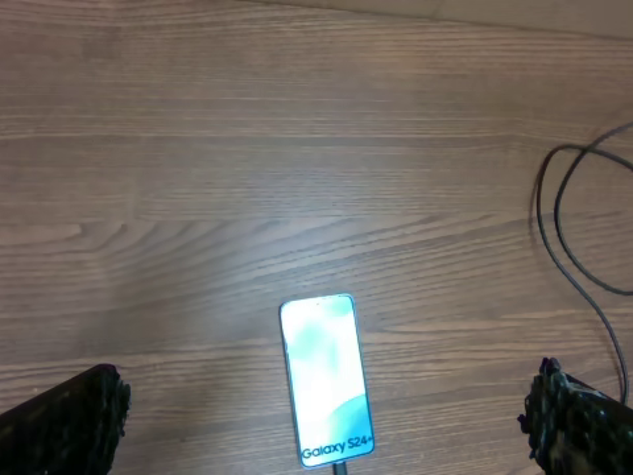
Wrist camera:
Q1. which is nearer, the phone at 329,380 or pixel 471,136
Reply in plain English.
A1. For the phone at 329,380 versus pixel 471,136, closer to the camera is the phone at 329,380.

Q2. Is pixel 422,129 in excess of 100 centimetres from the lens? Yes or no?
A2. No

